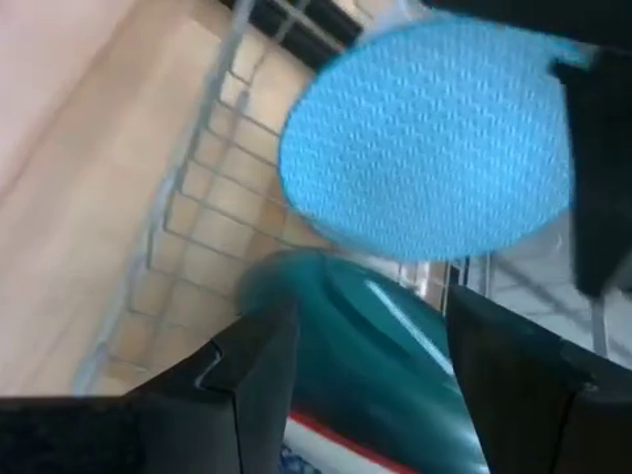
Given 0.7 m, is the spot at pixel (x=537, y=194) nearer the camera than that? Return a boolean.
True
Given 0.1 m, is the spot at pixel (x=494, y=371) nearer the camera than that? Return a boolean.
True
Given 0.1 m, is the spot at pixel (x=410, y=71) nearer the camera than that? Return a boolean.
False
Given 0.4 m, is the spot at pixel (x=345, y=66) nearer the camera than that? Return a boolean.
True
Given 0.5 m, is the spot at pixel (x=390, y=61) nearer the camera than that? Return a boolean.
True
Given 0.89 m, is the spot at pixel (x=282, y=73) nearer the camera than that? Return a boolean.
True
